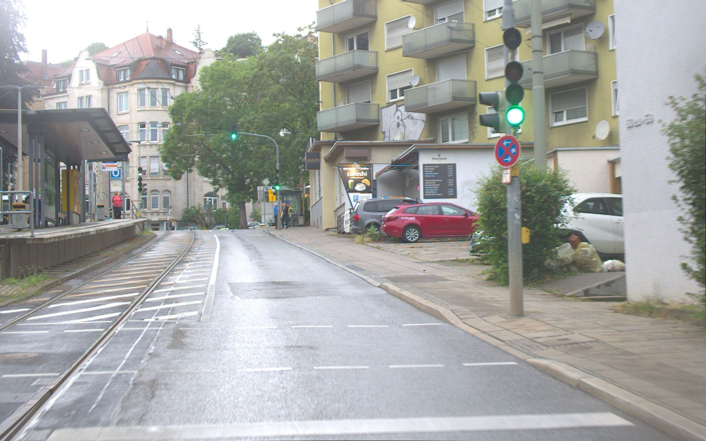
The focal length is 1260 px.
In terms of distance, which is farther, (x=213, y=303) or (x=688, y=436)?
(x=213, y=303)

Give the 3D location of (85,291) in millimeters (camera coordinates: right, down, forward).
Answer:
(-4690, 1323, 22289)

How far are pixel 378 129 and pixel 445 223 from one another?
881 inches

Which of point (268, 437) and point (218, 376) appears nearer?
point (268, 437)

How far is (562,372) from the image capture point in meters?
10.8

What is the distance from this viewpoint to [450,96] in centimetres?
5987

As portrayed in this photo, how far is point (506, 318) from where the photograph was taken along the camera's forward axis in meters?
15.7

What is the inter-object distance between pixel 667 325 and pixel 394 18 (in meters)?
53.4

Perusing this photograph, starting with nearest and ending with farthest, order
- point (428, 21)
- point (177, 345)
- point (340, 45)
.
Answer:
point (177, 345)
point (428, 21)
point (340, 45)

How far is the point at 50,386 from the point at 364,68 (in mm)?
56578

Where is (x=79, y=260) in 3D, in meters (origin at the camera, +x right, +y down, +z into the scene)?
(-6.86, 1.11, 31.88)

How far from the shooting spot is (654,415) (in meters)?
8.51

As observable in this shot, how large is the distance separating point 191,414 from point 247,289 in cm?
1338

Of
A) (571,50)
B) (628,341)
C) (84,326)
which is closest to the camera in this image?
(628,341)

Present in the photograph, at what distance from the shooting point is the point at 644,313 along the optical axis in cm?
1572

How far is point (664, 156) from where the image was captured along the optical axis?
1645 cm

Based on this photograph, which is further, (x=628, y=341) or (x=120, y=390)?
(x=628, y=341)

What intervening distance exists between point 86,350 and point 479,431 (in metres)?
6.00

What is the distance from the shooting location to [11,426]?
8.67 metres

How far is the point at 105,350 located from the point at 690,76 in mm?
7965

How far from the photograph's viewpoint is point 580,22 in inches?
2154

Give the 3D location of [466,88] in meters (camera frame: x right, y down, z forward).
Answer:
(5.48, -6.00, 59.60)

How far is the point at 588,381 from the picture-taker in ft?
33.0
